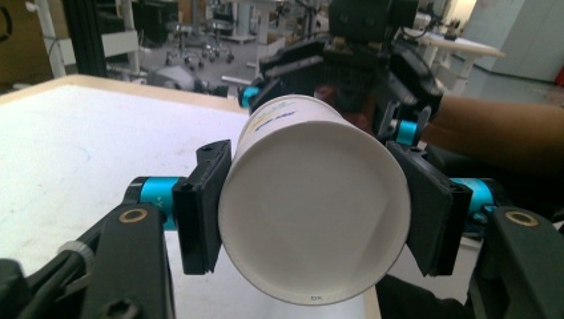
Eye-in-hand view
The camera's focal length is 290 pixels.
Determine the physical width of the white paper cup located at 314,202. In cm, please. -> Just about 5.6 cm.
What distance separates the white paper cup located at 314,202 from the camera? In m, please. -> 0.085 m or so.
